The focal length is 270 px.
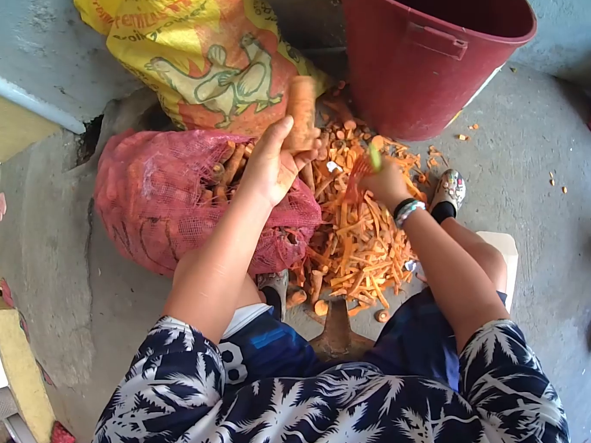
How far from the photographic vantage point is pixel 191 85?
60.1 centimetres

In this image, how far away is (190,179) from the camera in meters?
0.649

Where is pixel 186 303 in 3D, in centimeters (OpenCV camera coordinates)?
(-12.4, 9.4, 27.6)

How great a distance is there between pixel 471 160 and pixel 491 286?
2.161ft

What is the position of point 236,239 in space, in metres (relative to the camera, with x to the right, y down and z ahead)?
(-0.069, 0.022, 0.306)

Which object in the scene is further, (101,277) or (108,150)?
(101,277)

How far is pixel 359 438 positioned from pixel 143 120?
1302 mm

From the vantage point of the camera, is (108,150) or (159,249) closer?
(159,249)

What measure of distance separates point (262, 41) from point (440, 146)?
639 millimetres

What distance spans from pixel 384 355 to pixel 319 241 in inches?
16.50

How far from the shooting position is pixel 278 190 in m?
0.333

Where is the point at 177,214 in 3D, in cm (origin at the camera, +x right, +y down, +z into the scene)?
(-30.1, -1.8, 63.4)

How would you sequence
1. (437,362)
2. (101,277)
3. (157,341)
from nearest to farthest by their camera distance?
1. (157,341)
2. (437,362)
3. (101,277)

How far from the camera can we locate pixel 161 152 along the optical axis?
0.670 metres

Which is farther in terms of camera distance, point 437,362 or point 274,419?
point 437,362

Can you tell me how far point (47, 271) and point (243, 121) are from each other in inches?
56.66

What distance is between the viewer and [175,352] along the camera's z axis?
21.4 cm

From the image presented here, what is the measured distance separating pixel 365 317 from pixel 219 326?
1.887 feet

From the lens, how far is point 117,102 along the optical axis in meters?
1.000

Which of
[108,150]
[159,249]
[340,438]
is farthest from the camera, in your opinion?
[108,150]

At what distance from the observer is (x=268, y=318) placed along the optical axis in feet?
1.257

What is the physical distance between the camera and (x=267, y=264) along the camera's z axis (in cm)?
69.4

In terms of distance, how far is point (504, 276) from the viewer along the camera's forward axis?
32.2 cm
